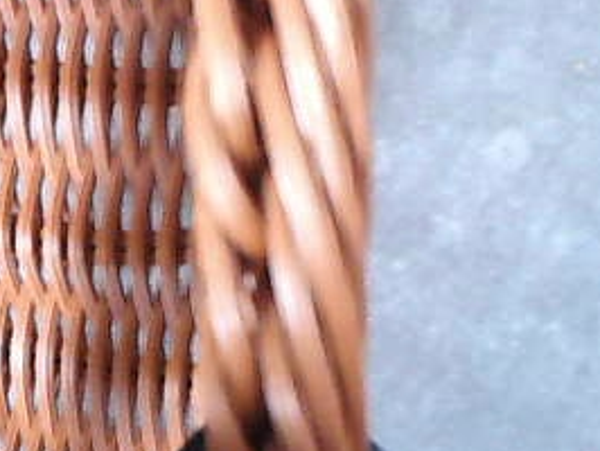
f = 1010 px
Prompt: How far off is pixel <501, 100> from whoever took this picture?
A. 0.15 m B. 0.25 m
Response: B

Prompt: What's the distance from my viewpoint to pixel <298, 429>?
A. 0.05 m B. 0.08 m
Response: B

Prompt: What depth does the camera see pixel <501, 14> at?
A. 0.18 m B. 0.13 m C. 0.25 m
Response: C

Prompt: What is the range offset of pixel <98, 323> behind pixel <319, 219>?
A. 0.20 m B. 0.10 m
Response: B

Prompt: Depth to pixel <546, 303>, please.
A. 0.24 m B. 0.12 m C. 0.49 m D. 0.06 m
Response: A

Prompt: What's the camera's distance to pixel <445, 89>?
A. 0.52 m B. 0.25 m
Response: B

